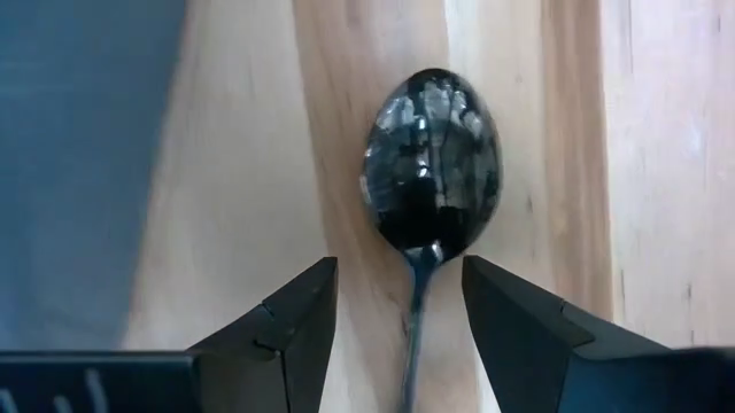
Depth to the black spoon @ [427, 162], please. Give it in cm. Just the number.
10

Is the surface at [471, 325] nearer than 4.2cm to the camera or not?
Nope

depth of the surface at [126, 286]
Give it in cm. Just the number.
12

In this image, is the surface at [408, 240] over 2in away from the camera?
Yep

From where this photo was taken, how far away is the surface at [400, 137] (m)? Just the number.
0.10

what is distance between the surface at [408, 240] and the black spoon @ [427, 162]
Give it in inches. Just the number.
1

